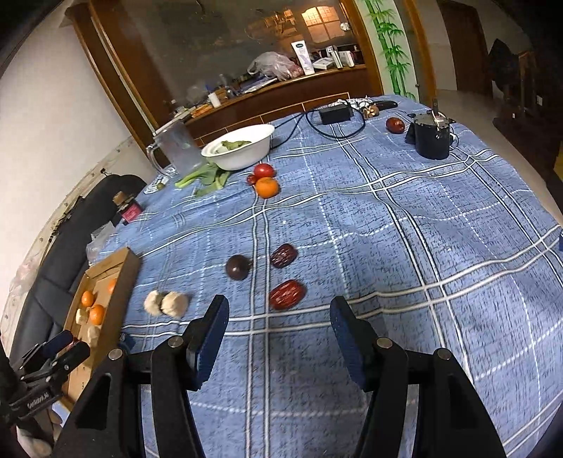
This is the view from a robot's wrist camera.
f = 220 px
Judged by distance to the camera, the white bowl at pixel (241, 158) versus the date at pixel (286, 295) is farther.
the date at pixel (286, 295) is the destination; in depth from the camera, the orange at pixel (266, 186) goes closer
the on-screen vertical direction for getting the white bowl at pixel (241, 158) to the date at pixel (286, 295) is down
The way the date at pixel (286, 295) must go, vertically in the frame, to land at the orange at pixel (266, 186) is up.
